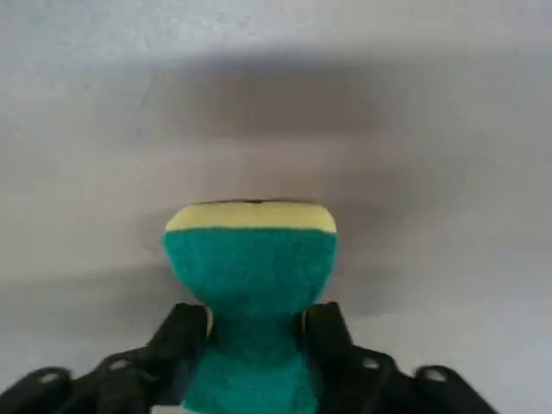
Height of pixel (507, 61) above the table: 0.0 centimetres
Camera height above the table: 13.7 centimetres
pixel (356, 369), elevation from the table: 7.0 centimetres
